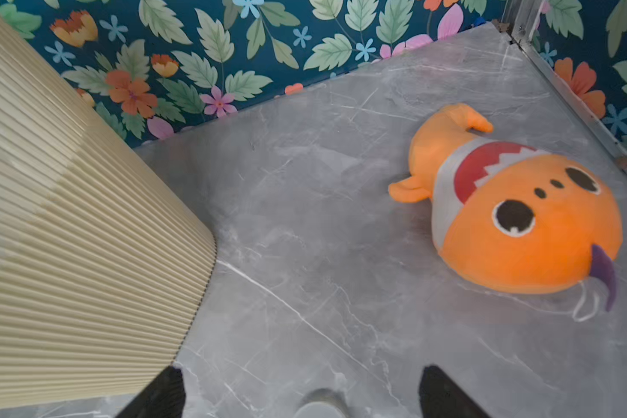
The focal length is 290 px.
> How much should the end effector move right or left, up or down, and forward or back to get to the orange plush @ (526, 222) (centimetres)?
right by 15.2 / up by 0.1 / forward by 10.7
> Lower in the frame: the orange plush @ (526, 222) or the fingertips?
the fingertips
